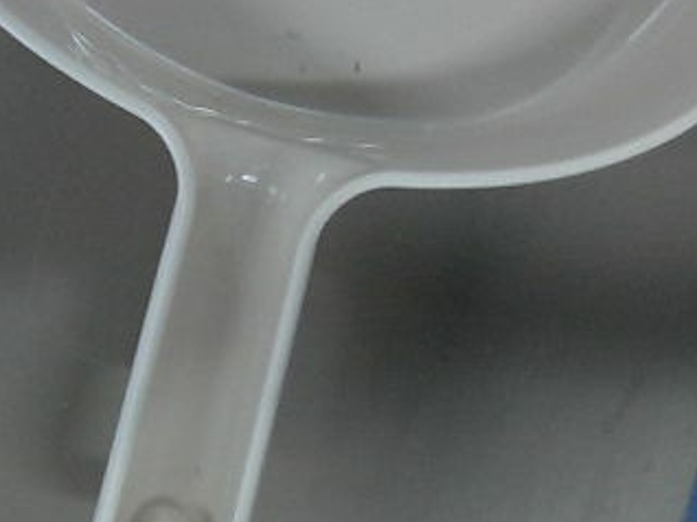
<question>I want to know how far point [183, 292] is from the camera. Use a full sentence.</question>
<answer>Looking through the camera, point [183, 292] is about 0.204 metres away.</answer>
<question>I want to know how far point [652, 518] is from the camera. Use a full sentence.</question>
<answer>Looking through the camera, point [652, 518] is about 0.303 metres away.</answer>
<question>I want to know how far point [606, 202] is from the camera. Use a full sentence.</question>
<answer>Looking through the camera, point [606, 202] is about 0.289 metres away.</answer>
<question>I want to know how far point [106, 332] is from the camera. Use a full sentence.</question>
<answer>Looking through the camera, point [106, 332] is about 0.277 metres away.</answer>
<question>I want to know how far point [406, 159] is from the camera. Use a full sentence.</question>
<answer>Looking through the camera, point [406, 159] is about 0.236 metres away.</answer>
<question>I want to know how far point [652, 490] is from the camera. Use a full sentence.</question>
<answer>Looking through the camera, point [652, 490] is about 0.302 metres away.</answer>
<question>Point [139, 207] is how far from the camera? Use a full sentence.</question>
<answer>The camera sees point [139, 207] at a depth of 0.274 metres.</answer>
